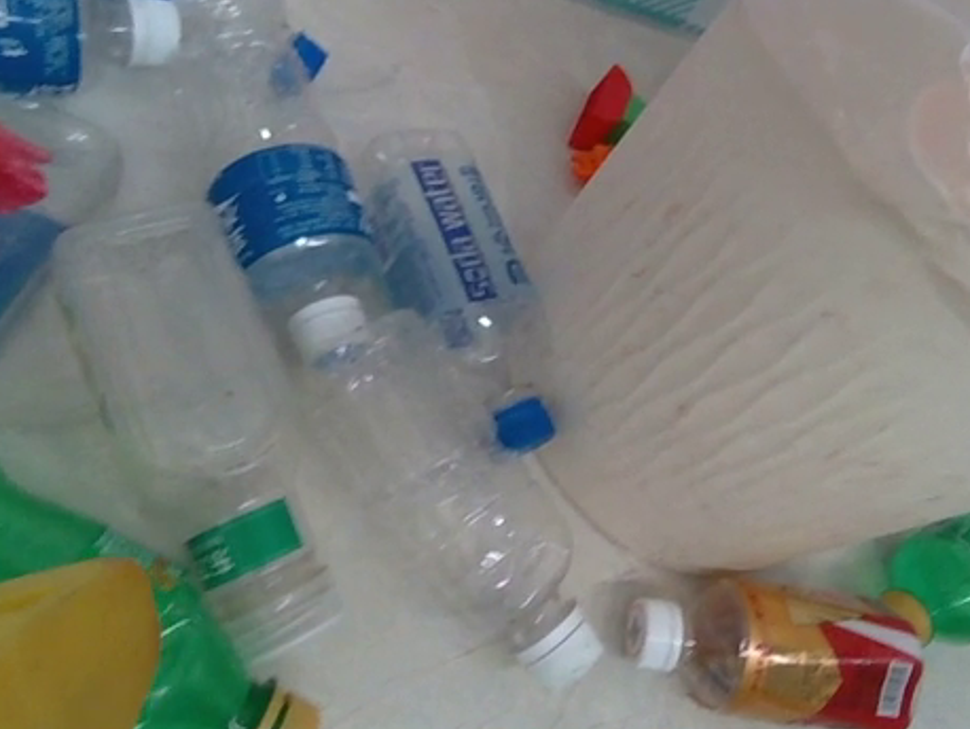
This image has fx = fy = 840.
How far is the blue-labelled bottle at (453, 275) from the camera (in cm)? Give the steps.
Actual size ≈ 16.2 cm
Endpoints: (390, 133), (531, 448)
Size in the image = sqrt((531 - 390)^2 + (448 - 133)^2) = 345 px
Distance from the camera = focal length * actual size / size in the image = 840 * 16.2 / 345 = 39.4 cm
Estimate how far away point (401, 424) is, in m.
0.328
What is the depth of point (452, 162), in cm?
40.2
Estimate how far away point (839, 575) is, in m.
0.478
